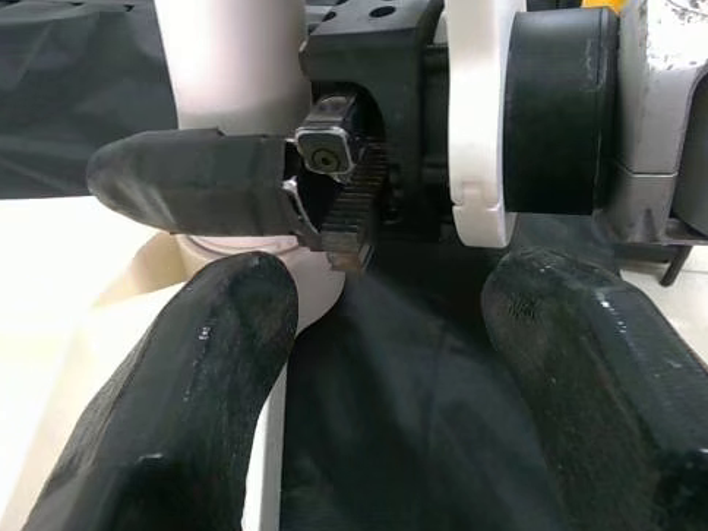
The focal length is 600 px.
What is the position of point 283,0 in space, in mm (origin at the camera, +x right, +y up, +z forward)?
(-17, 62, 137)

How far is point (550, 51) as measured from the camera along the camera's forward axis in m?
0.11

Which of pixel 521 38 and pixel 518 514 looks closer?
pixel 521 38

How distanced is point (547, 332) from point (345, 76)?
0.07m

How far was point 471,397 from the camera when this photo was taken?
0.18 meters

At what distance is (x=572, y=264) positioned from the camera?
8.6 cm

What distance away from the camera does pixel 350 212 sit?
12.2cm

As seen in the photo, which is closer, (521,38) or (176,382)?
(176,382)

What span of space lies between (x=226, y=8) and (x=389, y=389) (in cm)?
11.7

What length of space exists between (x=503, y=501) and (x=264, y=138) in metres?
0.11

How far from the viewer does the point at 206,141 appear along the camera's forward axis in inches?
5.36

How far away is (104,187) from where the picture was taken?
14.9 centimetres

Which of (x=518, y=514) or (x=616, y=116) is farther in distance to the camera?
(x=518, y=514)

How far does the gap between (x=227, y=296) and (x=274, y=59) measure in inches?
3.26

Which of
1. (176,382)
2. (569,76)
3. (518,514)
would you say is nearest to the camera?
(176,382)

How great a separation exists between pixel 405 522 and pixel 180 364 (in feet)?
0.37

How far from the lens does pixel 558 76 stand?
111 millimetres

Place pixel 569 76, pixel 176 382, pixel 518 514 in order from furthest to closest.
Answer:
pixel 518 514 → pixel 569 76 → pixel 176 382

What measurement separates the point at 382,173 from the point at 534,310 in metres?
0.05

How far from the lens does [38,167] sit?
0.27 metres

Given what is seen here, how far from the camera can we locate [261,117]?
14.5cm

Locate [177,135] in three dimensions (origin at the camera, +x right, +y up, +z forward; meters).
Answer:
(-0.043, 0.032, 0.142)

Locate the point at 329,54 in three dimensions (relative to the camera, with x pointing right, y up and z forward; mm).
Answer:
(-5, 43, 121)
